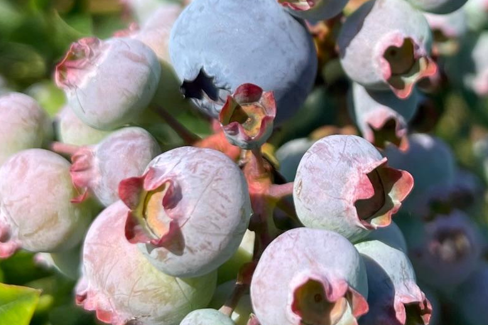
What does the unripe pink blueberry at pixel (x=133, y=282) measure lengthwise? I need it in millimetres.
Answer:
12 millimetres
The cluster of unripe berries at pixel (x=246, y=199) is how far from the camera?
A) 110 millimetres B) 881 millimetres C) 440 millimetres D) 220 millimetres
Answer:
A
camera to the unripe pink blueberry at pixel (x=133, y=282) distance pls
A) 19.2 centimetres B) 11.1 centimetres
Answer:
B
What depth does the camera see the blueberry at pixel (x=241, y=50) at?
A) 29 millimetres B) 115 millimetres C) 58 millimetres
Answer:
B
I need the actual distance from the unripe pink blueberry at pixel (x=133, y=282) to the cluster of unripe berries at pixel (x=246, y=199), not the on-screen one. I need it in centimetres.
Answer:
1.4 centimetres
